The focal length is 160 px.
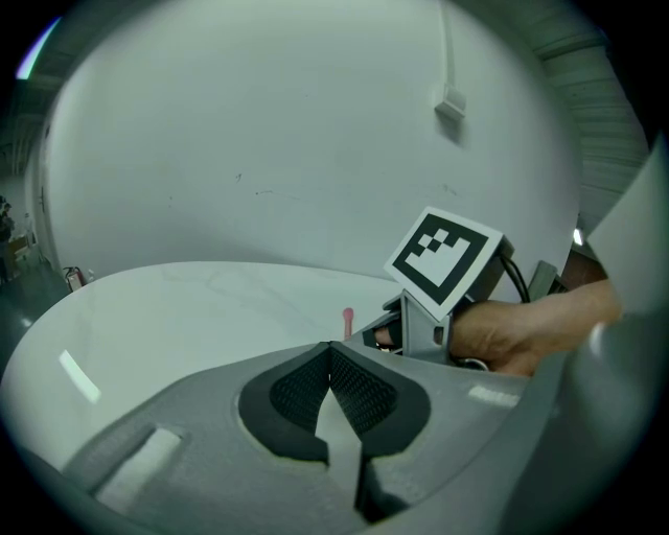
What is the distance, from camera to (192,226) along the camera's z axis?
1.246 feet

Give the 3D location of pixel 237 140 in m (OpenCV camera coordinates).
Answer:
(-0.248, -0.330, 0.311)

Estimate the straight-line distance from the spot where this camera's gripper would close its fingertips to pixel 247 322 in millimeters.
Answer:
179

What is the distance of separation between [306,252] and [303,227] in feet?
0.231

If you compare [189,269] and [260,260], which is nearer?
[189,269]

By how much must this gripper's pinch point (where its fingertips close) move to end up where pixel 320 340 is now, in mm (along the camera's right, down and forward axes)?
(-26, 56, 111)

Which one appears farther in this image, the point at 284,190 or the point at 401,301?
the point at 284,190

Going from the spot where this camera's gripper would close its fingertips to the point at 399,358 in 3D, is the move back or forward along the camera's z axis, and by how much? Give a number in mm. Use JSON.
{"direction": "back", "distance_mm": 28}

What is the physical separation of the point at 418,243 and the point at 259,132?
0.458 metres

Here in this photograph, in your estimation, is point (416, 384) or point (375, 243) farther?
point (375, 243)

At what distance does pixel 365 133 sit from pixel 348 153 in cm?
7.2

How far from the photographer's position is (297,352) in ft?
0.298

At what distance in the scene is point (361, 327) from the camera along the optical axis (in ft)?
0.862

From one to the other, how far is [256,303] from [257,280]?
0.266ft

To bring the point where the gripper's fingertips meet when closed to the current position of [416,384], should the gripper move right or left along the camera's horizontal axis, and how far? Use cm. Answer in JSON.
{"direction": "right", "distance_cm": 2.9}

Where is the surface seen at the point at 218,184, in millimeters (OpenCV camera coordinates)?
(-310, -225, 348)

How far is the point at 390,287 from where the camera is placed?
1.404 ft

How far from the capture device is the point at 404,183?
382 mm

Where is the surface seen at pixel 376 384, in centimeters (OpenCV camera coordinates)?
(2.1, 5.5, 6.2)

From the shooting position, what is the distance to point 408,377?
0.060 meters

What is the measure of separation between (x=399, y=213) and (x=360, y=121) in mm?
269

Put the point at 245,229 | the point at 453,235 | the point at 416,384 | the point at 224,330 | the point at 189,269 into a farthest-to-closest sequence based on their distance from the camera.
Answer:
the point at 245,229 → the point at 189,269 → the point at 224,330 → the point at 453,235 → the point at 416,384

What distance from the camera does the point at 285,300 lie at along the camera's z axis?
0.290 meters

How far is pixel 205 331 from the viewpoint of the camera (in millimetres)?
179

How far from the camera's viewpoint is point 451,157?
352mm

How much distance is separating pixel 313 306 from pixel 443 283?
9.49 inches

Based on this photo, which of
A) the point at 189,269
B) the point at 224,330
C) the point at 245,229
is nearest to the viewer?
the point at 224,330
